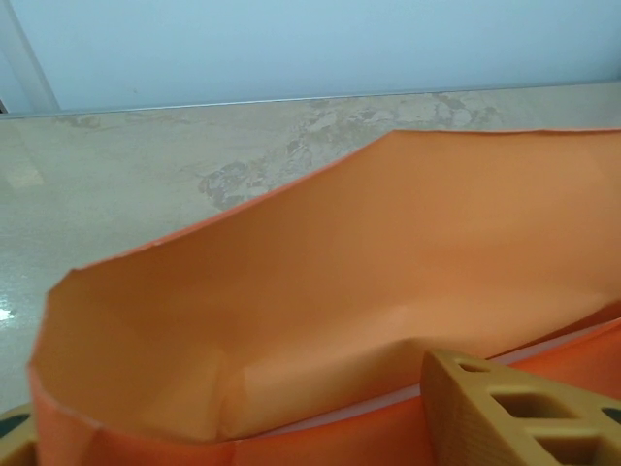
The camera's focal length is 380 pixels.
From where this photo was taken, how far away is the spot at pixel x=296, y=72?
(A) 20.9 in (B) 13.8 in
A
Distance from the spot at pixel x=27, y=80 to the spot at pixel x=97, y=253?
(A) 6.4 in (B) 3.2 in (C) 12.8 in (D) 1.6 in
C
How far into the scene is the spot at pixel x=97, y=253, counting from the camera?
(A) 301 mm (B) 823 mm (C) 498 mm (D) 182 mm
A
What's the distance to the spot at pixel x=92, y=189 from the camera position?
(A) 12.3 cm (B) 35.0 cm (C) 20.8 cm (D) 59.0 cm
B
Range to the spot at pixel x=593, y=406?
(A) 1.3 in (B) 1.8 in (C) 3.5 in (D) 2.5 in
D
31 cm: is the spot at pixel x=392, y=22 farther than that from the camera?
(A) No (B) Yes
B
